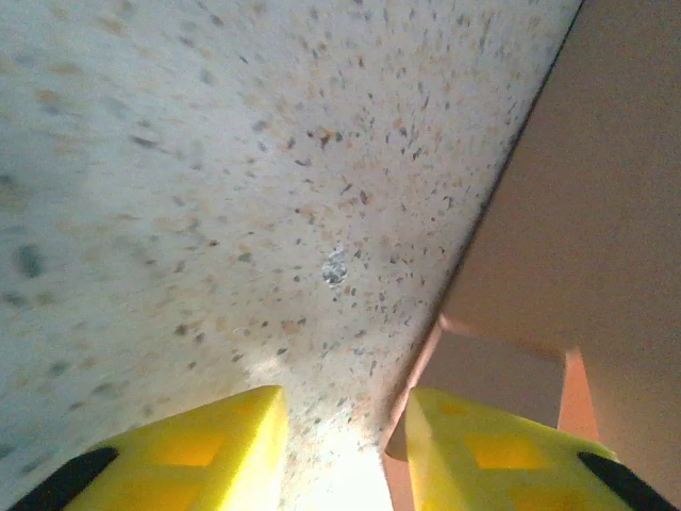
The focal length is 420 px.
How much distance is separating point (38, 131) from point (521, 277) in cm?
12.6

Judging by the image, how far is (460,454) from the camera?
0.063 m

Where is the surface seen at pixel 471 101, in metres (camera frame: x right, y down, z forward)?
(0.040, -0.047, 0.125)

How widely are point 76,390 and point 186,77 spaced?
61 mm

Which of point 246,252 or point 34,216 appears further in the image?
point 246,252

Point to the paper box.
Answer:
(596,213)

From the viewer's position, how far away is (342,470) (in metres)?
0.128

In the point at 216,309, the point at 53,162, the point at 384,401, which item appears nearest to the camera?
the point at 53,162

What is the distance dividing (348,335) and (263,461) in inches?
1.92

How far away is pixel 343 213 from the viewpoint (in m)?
0.104

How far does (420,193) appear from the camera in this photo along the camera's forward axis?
0.396 ft

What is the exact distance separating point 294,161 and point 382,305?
5.1 cm

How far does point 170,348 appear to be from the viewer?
3.33 inches

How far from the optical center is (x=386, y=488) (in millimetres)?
145

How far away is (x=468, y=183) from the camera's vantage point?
0.439 ft

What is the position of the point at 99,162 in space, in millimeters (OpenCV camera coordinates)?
(-41, -16, 69)

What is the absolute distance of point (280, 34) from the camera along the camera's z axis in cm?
8.3

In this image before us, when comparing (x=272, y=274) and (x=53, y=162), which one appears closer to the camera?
(x=53, y=162)
